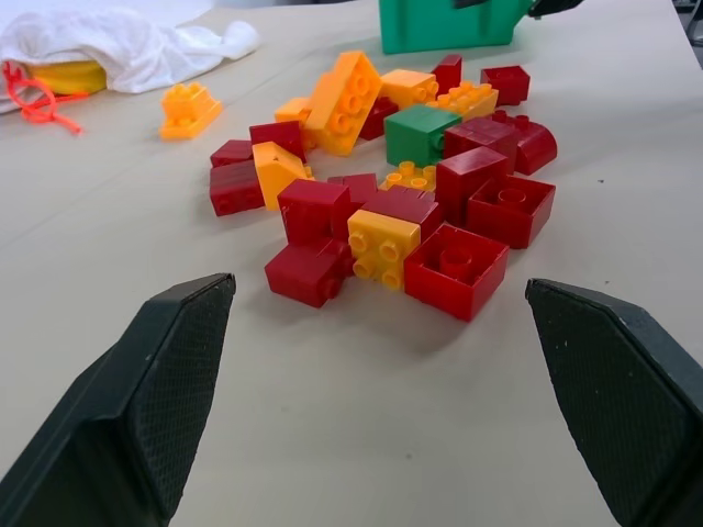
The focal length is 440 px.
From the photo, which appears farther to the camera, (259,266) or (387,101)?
(387,101)

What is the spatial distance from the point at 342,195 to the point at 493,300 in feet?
0.27

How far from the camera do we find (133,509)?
0.06 metres

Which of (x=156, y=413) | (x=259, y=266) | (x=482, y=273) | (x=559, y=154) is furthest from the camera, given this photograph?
(x=559, y=154)

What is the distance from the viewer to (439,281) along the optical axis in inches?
6.77

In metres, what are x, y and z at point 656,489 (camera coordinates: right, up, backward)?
(0.044, -0.033, -0.062)

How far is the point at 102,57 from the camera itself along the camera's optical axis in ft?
1.46

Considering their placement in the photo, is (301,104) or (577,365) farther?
(301,104)

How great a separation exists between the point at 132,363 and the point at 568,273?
0.19 metres

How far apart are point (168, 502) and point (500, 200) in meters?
0.18

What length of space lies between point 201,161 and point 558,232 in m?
0.25

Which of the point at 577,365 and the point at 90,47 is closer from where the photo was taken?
the point at 577,365

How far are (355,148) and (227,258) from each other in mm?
127

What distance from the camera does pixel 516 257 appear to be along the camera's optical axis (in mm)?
208

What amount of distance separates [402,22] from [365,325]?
0.41m

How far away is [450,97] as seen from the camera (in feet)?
0.98

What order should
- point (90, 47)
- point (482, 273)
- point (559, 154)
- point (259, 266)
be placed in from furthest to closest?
point (90, 47) → point (559, 154) → point (259, 266) → point (482, 273)

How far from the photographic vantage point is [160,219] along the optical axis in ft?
0.88

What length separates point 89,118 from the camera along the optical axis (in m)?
0.43

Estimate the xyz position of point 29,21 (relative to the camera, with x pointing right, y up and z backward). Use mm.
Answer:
(-319, 242, -424)

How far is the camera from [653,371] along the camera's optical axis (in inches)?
2.47

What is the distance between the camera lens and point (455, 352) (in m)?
0.17

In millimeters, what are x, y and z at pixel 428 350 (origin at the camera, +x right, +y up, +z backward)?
(31, -34, -172)
